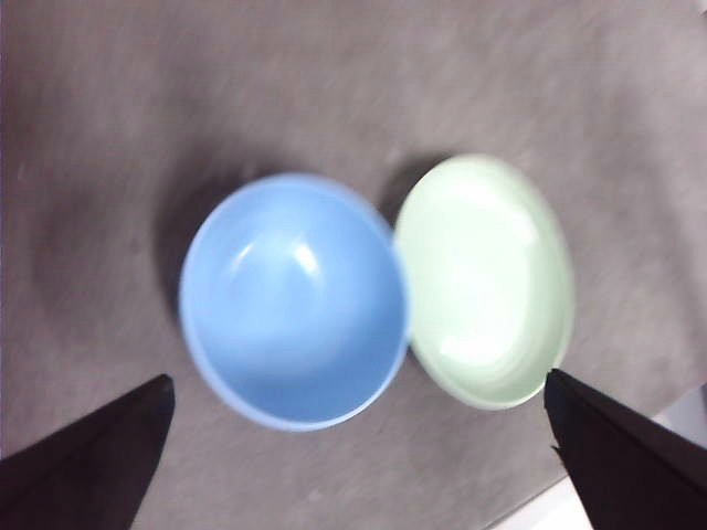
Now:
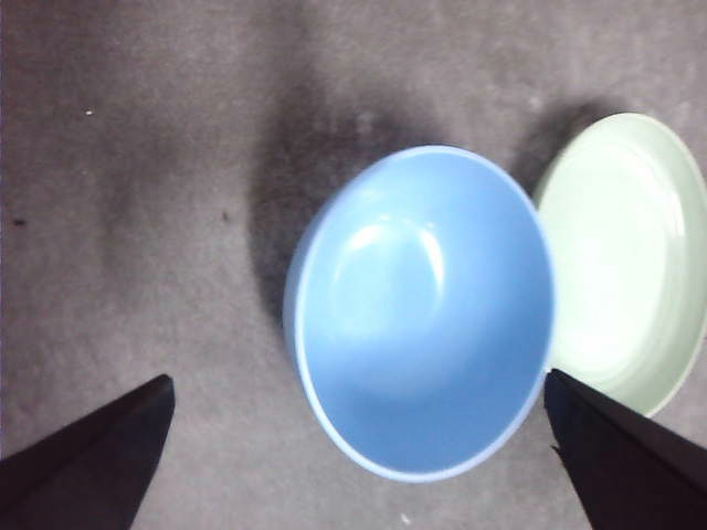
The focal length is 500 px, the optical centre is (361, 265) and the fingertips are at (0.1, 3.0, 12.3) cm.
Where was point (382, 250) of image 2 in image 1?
[265, 265]
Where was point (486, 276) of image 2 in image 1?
[352, 283]
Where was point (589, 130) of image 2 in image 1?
[434, 171]
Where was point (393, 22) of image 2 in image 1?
[267, 99]
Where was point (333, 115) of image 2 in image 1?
[221, 165]
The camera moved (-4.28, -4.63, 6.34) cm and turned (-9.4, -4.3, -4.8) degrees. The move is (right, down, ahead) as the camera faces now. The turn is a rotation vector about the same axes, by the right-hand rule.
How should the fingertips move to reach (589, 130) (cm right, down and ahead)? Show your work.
Match in image 1: (434, 171)
Lens distortion: small
Corrected for the turn = (434, 171) rotated by (9.4, 4.3, 4.8) degrees = (489, 89)
Disparity in x = 489 - 589 = -100 px
Pixels from centre = 489 - 361 = 128 px
Depth = (focal length * move right - pixels from centre * move ahead) / disparity = (500 * (-4.28) - 128 * 6.34) / (-100) = (-2140 - 811.52) / (-100) = -2951.52 / (-100) = 29.5 cm
Right of the camera ≈ 13.3 cm
Down from the camera ≈ -7.9 cm
From the fingertips = (right, down, depth) - fingertips = (13.3, -7.9, 29.5) - (0.1, 3.0, 12.3) = (13.2, -10.9, 17.2) cm
Is that point where the fingertips would close? no
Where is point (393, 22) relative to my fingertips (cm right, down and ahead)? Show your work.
Match in image 1: (267, 99)
Lens distortion: small
Corrected for the turn = (267, 99) rotated by (9.4, 4.3, 4.8) degrees = (319, -2)
Disparity in x = 319 - 393 = -74 px
Pixels from centre = 319 - 361 = -42 px
Depth = (focal length * move right - pixels from centre * move ahead) / disparity = (500 * (-4.28) - (-42) * 6.34) / (-74) = (-2140 - (-266.28)) / (-74) = -1873.72 / (-74) = 25.3 cm
Right of the camera = (x - centre x) * depth / focal length = (393 - 361) * 25.3 / 500 = 1.6 cm
Down from the camera = (y - centre y) * depth / focal length = (22 - 265) * 25.3 / 500 = -12.3 cm
From the fingertips = (right, down, depth) - fingertips = (1.6, -12.3, 25.3) - (0.1, 3.0, 12.3) = (1.5, -15.3, 13.0) cm
Is that point where the fingertips would close? no
